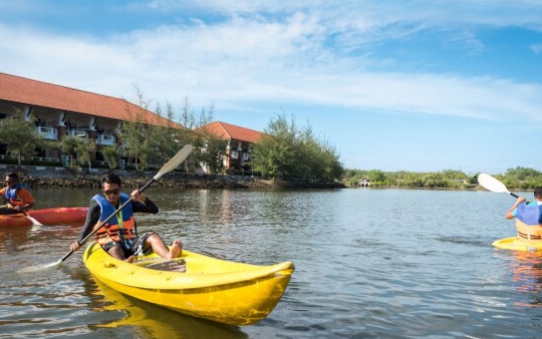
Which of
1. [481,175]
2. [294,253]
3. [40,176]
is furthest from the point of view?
[40,176]

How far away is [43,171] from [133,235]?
2892 cm

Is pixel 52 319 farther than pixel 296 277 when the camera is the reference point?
No

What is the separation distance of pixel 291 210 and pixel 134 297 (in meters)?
15.1

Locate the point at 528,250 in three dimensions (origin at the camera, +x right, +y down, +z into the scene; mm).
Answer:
(5766, 1821, 9485)

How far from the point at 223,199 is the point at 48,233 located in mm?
15888

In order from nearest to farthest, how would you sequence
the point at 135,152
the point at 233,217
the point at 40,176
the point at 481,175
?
1. the point at 481,175
2. the point at 233,217
3. the point at 40,176
4. the point at 135,152

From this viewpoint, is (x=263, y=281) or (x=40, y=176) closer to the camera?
(x=263, y=281)

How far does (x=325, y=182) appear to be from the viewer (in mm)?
68098

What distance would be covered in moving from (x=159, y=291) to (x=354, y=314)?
2284 millimetres

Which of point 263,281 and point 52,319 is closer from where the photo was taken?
point 263,281

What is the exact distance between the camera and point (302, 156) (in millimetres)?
61426

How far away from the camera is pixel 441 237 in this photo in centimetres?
1227

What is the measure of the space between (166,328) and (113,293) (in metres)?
1.54

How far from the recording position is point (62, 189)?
92.5 ft

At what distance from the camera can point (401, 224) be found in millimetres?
15655

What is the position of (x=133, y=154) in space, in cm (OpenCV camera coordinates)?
(-1314, -146, 4022)

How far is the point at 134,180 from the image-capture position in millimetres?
36777

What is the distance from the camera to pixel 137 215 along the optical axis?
15.4 m

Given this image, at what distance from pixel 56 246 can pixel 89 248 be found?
115 inches

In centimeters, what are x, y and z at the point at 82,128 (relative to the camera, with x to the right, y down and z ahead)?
(-1859, -406, 4161)

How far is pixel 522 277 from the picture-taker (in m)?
7.24

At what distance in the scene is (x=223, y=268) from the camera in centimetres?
497
